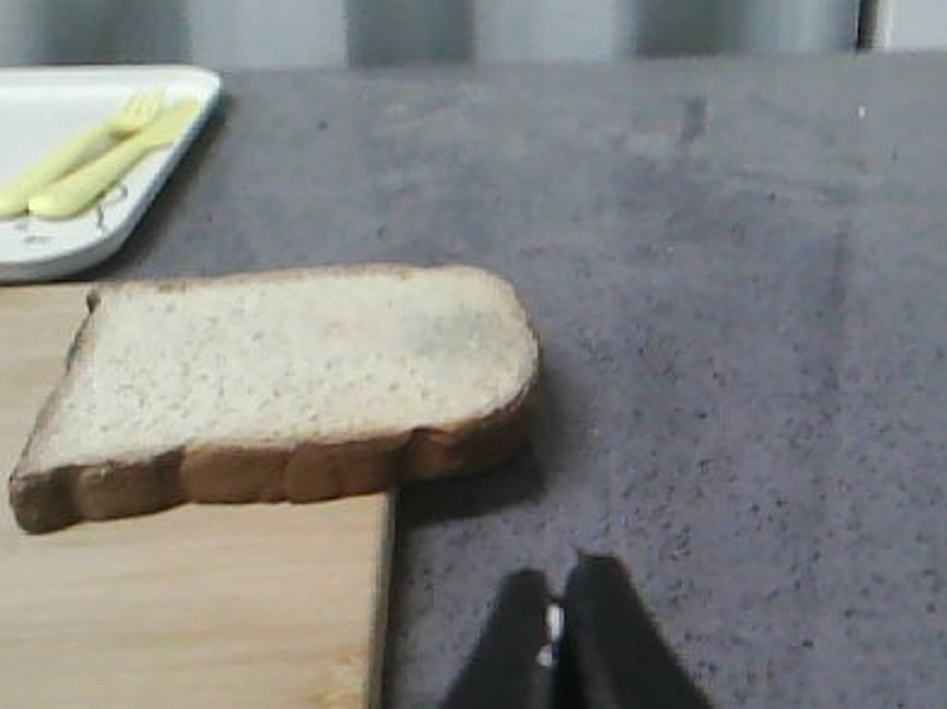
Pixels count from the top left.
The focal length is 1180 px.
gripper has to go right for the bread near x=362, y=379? nope
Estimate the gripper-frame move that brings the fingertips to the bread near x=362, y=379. left: 5.8 centimetres, down: 6.1 centimetres and forward: 21.3 centimetres
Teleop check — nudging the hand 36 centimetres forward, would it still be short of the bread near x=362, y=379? nope
